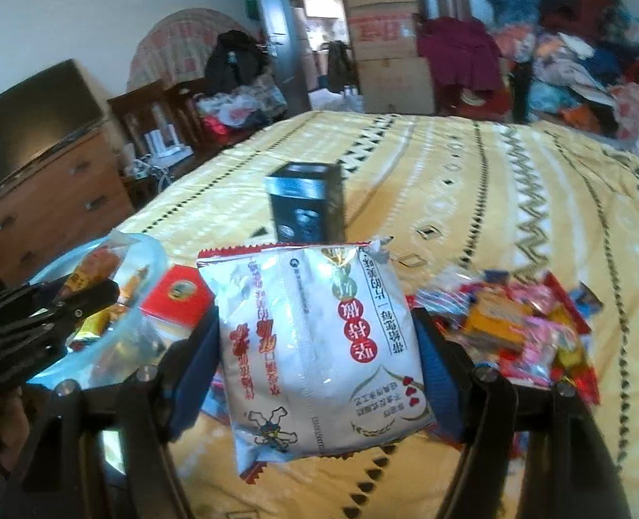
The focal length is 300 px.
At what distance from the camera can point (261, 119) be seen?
186.9cm

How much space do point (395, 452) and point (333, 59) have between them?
184.31 inches

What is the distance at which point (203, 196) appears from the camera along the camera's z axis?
31.79 inches

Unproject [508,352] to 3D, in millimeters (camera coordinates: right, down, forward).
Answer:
(240, 122, 316)

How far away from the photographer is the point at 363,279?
0.111 metres

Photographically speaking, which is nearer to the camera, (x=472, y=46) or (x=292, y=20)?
(x=472, y=46)

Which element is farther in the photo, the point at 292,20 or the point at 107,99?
the point at 292,20

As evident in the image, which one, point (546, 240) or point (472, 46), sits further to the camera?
point (472, 46)

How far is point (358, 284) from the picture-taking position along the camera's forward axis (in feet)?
0.360

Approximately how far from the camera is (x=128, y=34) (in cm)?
121.6

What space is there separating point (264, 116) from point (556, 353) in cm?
208.2

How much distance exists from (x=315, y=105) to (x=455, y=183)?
365.4cm

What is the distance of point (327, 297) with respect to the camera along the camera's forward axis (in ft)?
0.348

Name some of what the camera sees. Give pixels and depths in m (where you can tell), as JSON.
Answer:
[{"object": "bowl", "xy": [145, 314]}, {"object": "red box", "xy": [176, 299], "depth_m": 0.283}, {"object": "white puffed snack bag", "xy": [316, 349], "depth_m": 0.097}]

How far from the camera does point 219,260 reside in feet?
0.379

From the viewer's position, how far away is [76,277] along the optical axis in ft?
0.531

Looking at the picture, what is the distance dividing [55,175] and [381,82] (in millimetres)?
1727

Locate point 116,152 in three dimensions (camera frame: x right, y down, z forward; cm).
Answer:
(-115.8, -59.2, 135.3)
